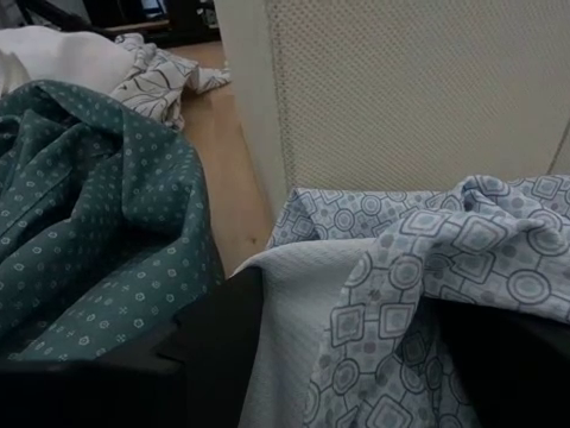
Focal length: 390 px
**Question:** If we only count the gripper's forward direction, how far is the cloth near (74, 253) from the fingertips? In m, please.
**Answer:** 0.069 m

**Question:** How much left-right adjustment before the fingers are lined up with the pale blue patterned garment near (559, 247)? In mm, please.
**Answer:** Right 35 mm

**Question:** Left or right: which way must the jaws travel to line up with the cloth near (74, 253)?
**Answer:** Left

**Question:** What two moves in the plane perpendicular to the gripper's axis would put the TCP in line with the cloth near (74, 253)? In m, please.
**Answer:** Left 0.126 m; down 0.026 m

